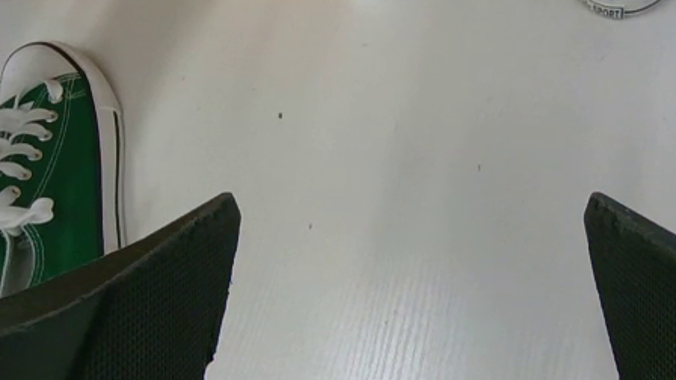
To make the centring error on the green sneaker located at 49,184 worse, should the camera be rotated right or left?
A) left B) right
Answer: B
If a tool sits on the left side of the green sneaker located at 49,184 in the camera's view and pushes it sideways, will the green sneaker located at 49,184 move away from the gripper?
A) yes B) no
Answer: B
